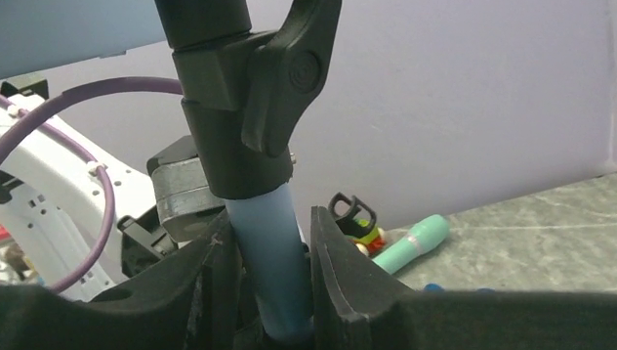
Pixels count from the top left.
The spot at [385, 2] lies at roughly 24.7 inches from the camera.
The spot at [130, 116] lies at roughly 28.0 inches from the camera.
The spot at [575, 152] lies at roughly 28.6 inches from the camera.
The spot at [515, 286] lies at roughly 21.8 inches from the camera.
The spot at [399, 106] lies at roughly 27.4 inches from the camera.
The spot at [345, 26] lies at roughly 25.3 inches from the camera.
In this image, the depth of the spot at [458, 122] is roughly 27.8 inches.
